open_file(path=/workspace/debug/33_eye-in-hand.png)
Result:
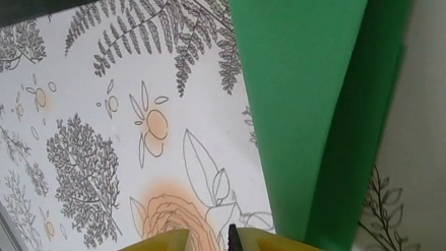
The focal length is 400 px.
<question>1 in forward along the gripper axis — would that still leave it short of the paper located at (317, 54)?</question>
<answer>nope</answer>
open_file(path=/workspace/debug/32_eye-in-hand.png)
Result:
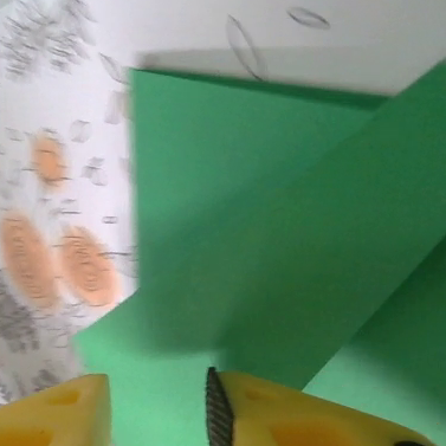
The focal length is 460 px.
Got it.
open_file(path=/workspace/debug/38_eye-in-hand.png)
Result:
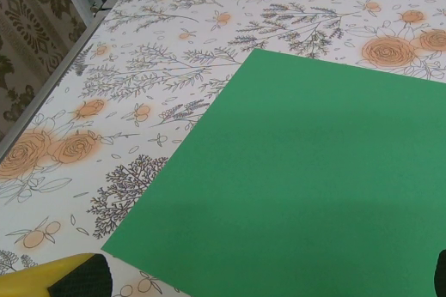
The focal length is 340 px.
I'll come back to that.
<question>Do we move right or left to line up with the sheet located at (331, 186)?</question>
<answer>Pretty sure it's right.</answer>
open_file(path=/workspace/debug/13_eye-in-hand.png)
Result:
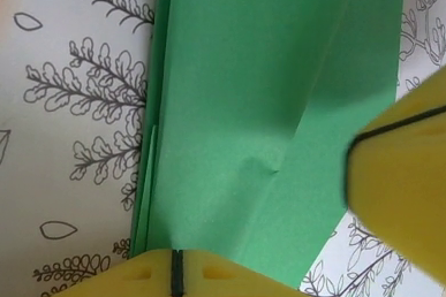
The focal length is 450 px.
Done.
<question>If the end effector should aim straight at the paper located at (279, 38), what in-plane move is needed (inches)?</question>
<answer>1.0 in right and 1.6 in up, then it's aligned.</answer>
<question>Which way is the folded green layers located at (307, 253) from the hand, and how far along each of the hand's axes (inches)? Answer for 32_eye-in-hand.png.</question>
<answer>Approximately 1.0 in right, 1.2 in up and 0.1 in forward.</answer>
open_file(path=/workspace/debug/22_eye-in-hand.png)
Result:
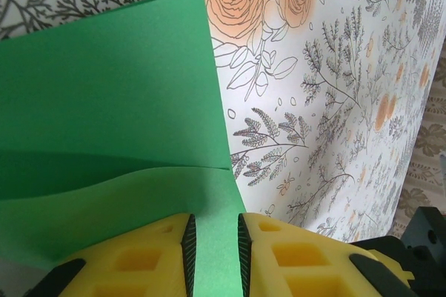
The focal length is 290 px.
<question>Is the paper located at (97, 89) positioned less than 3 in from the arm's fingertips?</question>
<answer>yep</answer>
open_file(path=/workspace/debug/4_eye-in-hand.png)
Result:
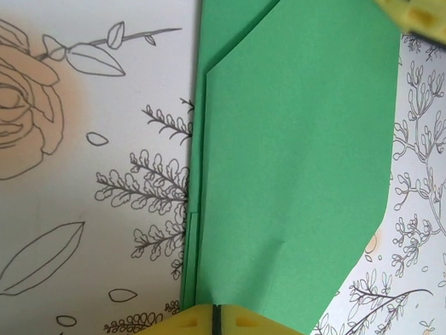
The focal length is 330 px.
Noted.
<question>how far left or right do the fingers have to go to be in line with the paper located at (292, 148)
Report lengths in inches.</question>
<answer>Probably 0.9 in right.</answer>
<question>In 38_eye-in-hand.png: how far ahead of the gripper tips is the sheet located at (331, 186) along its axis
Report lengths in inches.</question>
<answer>3.6 in.</answer>
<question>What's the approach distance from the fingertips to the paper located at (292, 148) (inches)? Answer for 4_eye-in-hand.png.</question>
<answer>1.2 in ahead.</answer>
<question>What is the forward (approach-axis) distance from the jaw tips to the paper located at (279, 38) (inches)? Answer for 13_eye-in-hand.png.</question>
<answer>Around 1.3 in to go.</answer>
